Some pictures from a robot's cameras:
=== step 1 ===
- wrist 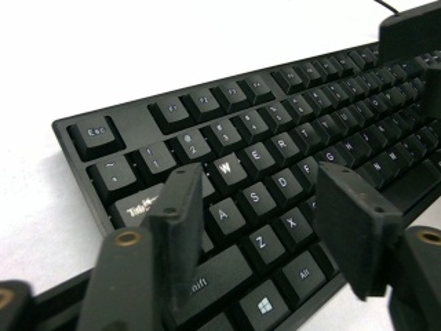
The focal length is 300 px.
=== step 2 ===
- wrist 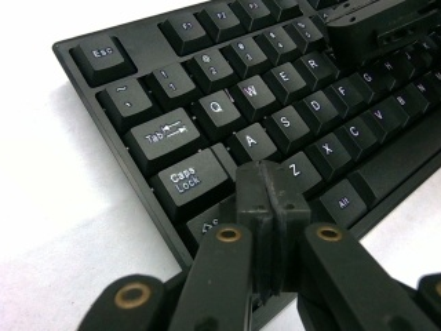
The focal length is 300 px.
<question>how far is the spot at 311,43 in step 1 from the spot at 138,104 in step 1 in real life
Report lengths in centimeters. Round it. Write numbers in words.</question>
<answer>eighteen centimetres</answer>
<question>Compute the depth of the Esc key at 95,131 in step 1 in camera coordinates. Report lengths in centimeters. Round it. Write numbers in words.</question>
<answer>thirteen centimetres</answer>
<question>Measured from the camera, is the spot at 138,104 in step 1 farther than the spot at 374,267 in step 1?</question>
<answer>yes</answer>
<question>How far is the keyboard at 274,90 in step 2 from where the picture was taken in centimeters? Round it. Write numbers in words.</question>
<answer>thirteen centimetres</answer>
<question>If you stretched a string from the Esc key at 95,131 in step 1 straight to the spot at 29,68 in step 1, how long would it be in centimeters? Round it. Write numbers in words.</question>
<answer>seven centimetres</answer>
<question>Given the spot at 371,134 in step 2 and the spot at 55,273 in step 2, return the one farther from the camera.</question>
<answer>the spot at 371,134 in step 2</answer>
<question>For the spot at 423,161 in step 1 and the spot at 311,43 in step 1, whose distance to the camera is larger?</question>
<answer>the spot at 311,43 in step 1</answer>
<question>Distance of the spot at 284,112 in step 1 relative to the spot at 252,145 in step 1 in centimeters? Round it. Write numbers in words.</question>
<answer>three centimetres</answer>
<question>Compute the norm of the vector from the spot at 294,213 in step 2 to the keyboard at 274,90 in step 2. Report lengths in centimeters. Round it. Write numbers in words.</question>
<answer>eight centimetres</answer>
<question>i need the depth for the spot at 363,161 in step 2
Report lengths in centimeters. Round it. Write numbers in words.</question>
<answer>thirteen centimetres</answer>
